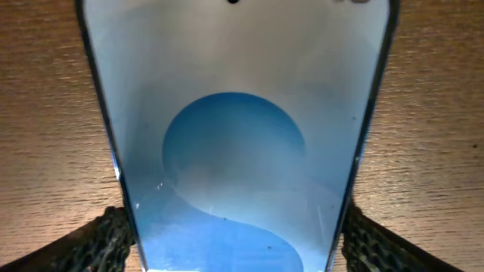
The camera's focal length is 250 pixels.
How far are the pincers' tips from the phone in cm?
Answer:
5.6
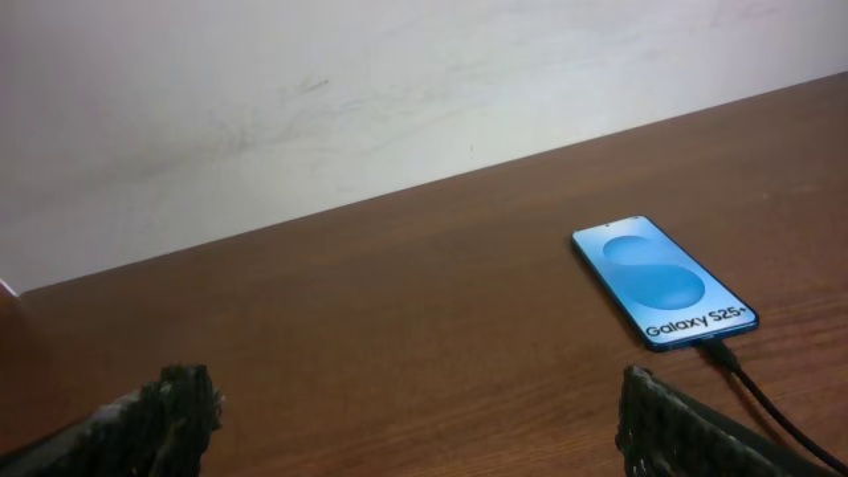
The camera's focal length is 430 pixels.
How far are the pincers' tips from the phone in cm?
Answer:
28.3
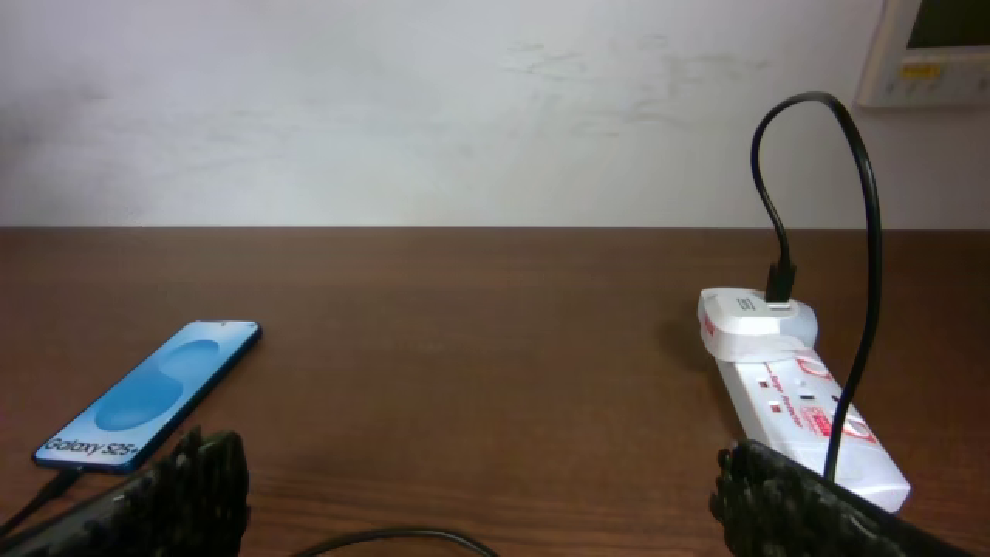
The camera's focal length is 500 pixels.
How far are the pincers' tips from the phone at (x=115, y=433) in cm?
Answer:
35.1
